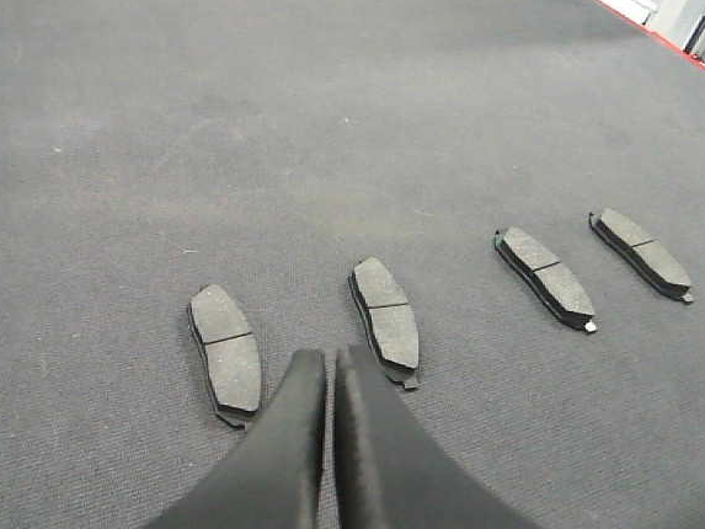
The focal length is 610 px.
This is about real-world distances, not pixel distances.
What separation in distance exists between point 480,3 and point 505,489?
0.79m

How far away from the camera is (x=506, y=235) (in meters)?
0.52

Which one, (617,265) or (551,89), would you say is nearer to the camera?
(617,265)

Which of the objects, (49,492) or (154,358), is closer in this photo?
(49,492)

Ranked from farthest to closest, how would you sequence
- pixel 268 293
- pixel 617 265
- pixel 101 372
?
pixel 617 265
pixel 268 293
pixel 101 372

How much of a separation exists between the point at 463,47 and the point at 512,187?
306mm

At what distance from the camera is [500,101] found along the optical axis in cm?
71.5

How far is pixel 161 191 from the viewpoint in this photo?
0.50 meters

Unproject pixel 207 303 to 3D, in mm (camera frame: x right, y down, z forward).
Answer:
(-98, 26, 409)

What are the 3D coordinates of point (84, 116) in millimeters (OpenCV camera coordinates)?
(-247, -137, 549)

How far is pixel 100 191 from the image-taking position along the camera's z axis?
0.48 m

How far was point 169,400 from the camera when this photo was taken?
36.9cm

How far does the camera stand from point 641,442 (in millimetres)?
415

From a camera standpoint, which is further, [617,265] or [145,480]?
[617,265]

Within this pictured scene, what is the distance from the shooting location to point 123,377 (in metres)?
0.37

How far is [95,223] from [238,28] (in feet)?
1.24

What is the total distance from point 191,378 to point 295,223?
0.17 metres

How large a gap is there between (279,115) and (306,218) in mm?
157

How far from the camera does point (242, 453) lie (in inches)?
3.40

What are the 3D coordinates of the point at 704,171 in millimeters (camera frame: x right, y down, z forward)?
(388, -103, 685)

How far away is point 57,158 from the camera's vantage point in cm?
50.1

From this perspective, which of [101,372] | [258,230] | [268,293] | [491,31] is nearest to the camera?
[101,372]

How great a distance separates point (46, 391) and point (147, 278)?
0.335ft
